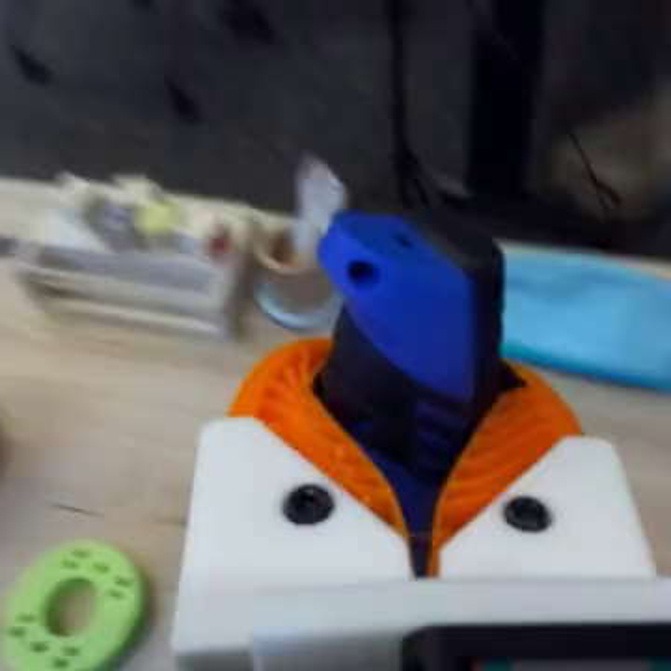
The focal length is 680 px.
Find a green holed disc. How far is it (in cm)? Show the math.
Position in the image: (81, 565)
Edge pixels: (4, 605), (144, 605)
Apparent span = 144 - 4 = 140 px
Actual span ≈ 9.2 cm
Distance = focal length · actual span / apparent span = 680 · 9.2 / 140 = 44.7 cm
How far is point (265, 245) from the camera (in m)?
0.57
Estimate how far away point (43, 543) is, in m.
0.49
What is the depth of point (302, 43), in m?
2.30
